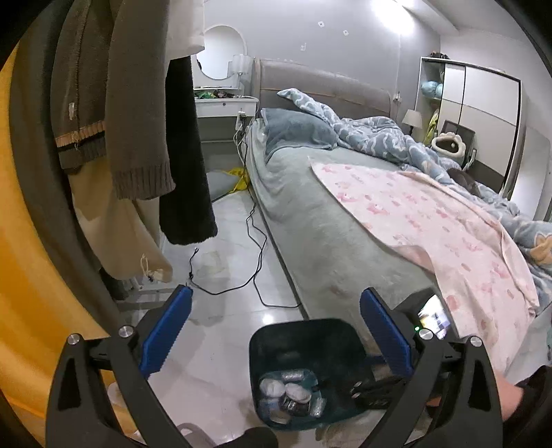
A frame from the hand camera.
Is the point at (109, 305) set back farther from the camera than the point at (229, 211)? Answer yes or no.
No.

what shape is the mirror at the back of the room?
it's round.

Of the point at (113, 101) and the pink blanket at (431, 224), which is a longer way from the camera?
The pink blanket at (431, 224).

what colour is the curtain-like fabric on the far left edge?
yellow-orange

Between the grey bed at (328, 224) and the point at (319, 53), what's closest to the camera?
The grey bed at (328, 224).

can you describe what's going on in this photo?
this is a bedroom with a bed on the right, clothes hanging on the left and a power cord running along the floor. a gripper reaches in from the bottom, with an open container holding a few small items between its fingers.

